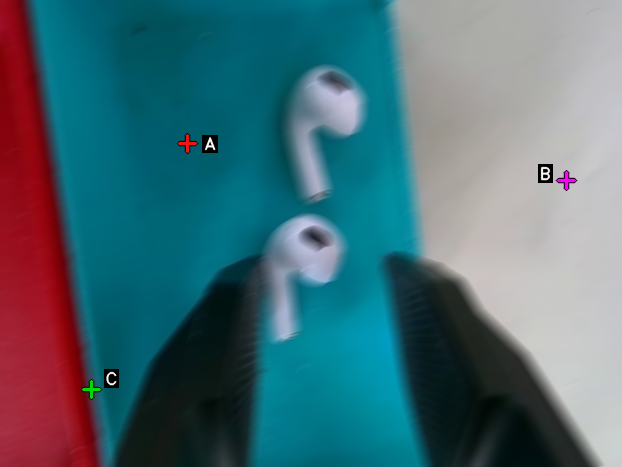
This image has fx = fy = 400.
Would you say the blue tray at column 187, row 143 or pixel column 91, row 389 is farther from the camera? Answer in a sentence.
The blue tray at column 187, row 143 is more distant.

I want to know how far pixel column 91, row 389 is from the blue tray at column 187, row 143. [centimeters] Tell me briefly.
About 7.0 cm.

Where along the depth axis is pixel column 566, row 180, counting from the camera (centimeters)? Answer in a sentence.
That's 14.5 cm.

